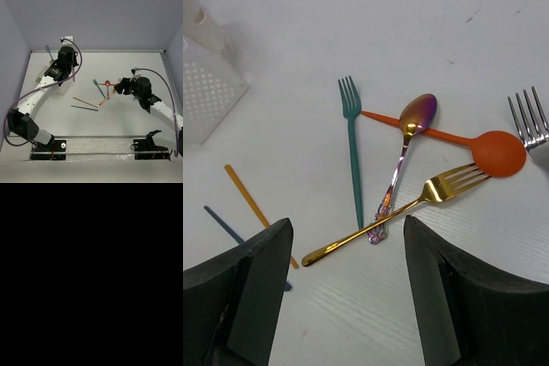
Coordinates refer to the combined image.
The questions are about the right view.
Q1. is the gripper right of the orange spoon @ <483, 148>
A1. no

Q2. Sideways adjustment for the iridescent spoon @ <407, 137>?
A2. 54 mm right

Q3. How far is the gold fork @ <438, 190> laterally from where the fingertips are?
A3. 77 mm right

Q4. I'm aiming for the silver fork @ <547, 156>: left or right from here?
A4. right

